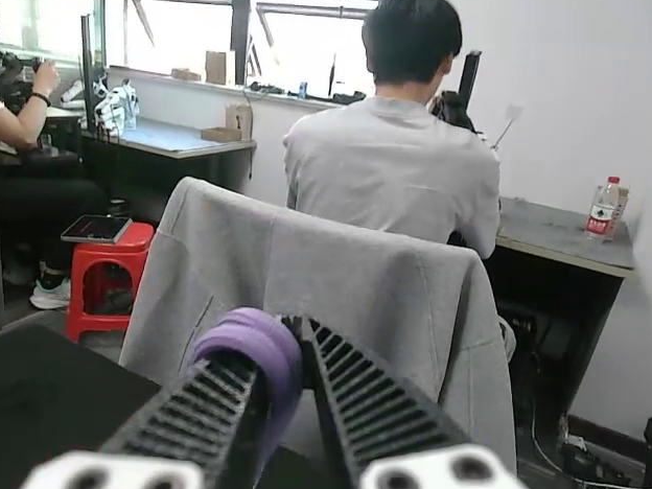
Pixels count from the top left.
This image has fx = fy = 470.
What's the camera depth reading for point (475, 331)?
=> Roughly 0.59 meters from the viewpoint.
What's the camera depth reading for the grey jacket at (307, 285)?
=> Roughly 0.66 meters from the viewpoint.
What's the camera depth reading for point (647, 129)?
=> Roughly 1.55 meters from the viewpoint.
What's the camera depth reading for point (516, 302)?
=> Roughly 1.78 meters from the viewpoint.
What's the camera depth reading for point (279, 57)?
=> Roughly 2.24 meters from the viewpoint.
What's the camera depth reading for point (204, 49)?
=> Roughly 2.47 meters from the viewpoint.
